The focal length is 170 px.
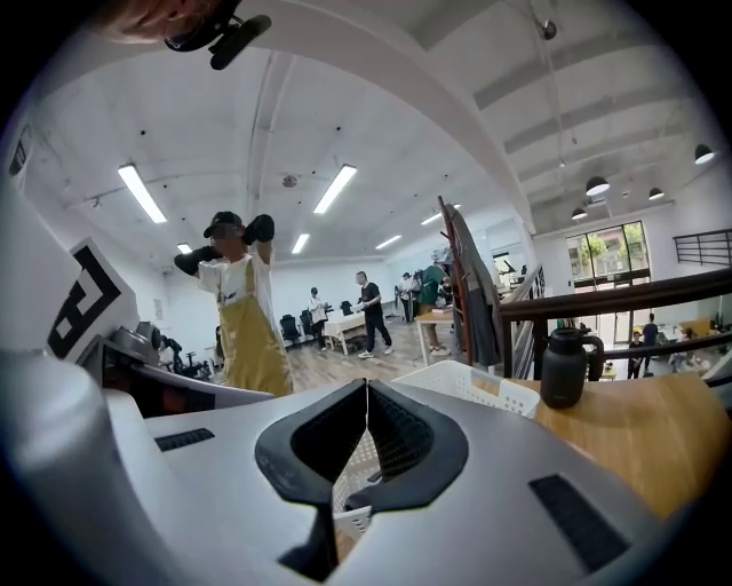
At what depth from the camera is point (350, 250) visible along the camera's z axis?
5566 mm

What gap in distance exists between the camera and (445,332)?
3.36 m

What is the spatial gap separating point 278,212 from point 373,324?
322.3 centimetres

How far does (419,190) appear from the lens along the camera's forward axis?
3985mm

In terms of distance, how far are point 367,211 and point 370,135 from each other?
94.81 inches

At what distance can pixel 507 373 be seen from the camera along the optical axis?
596 mm

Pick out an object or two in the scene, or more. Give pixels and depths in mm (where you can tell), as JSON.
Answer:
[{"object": "jug", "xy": [562, 366]}, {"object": "basket", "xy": [469, 385], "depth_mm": 316}]

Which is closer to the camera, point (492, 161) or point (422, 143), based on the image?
point (492, 161)

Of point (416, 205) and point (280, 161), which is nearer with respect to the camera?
point (280, 161)

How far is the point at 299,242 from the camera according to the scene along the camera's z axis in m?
3.86

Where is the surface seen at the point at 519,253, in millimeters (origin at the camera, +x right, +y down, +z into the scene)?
(4429, -1201, 3952)

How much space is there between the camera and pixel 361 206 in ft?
13.85

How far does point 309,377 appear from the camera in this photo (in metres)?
2.59

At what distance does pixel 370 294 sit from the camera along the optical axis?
311.8 cm

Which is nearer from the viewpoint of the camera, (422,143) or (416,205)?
(422,143)

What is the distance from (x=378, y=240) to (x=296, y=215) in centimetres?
282.3

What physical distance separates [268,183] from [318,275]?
3190 mm

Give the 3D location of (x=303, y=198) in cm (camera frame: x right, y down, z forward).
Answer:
(-135.0, -205.8, 327.7)
